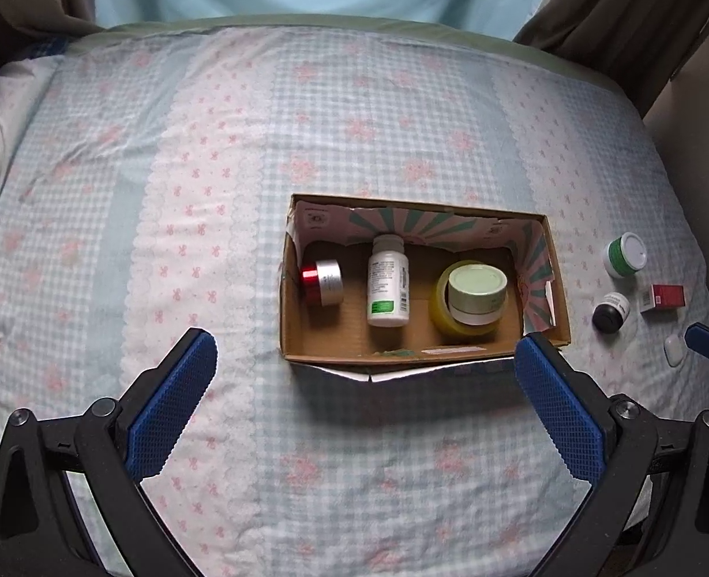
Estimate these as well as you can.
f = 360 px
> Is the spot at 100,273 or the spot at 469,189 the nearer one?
the spot at 100,273
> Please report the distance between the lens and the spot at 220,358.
around 39.9 cm
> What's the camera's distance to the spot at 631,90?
around 69.7 cm
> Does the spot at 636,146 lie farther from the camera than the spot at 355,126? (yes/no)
yes
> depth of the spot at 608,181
around 54.7 cm
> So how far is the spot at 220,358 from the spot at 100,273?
around 21.5 cm
